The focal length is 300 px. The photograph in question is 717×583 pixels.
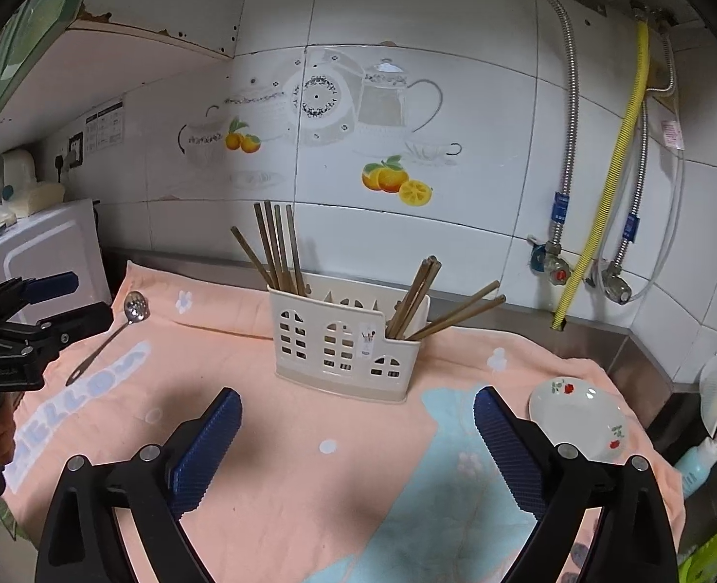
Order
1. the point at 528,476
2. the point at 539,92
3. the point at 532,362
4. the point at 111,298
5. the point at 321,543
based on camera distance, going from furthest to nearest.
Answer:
the point at 111,298 → the point at 532,362 → the point at 539,92 → the point at 321,543 → the point at 528,476

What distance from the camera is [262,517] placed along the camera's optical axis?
0.222 metres

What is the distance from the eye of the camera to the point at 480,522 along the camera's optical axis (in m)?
0.226

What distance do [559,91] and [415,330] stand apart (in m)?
0.414

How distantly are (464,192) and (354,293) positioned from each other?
0.209 metres

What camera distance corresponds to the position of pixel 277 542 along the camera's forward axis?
200mm

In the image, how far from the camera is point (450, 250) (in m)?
0.423

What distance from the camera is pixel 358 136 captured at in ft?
1.232

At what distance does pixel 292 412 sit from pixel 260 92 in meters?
0.460

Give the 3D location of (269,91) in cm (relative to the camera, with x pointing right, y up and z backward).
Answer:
(-13.0, 29.9, -35.9)

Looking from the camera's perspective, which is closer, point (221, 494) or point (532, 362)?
point (221, 494)

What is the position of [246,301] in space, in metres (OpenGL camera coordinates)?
(-0.183, -0.015, -0.468)

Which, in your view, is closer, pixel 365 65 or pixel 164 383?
pixel 365 65

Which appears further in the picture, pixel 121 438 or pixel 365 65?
pixel 365 65

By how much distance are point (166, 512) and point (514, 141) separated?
1.539 feet

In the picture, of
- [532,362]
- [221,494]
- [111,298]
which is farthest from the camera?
[111,298]

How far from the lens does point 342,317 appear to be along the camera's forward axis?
0.336m

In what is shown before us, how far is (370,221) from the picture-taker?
42.6cm

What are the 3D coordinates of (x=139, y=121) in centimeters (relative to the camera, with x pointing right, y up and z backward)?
(-42.1, 33.8, -39.4)

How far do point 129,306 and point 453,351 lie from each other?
0.614 m

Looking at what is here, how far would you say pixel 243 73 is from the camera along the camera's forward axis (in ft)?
1.141

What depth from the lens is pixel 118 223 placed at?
0.501 meters

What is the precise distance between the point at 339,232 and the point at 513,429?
39.5 cm
